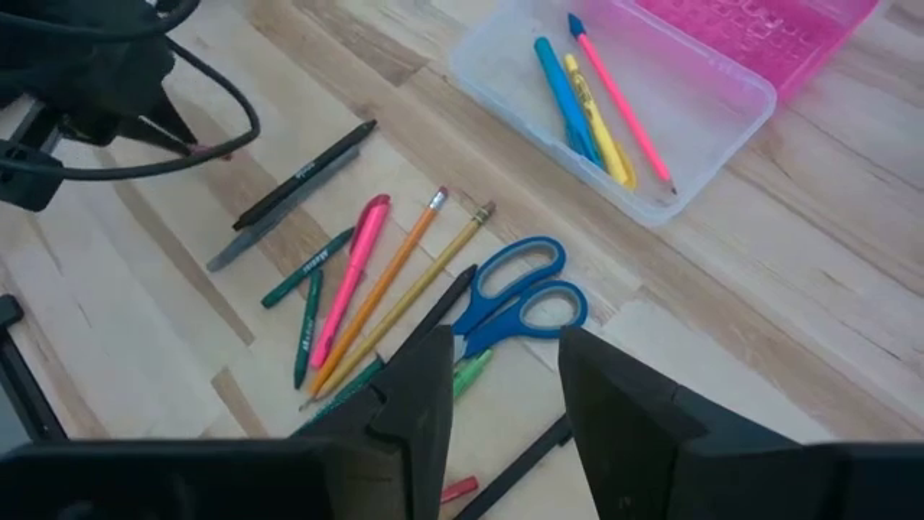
For the fingers to line up with the blue scissors at 514,301, the hand should shift 2.5 cm to the right.
The approach-axis offset between the TCP and the blue scissors at 514,301 is 20.0 cm.
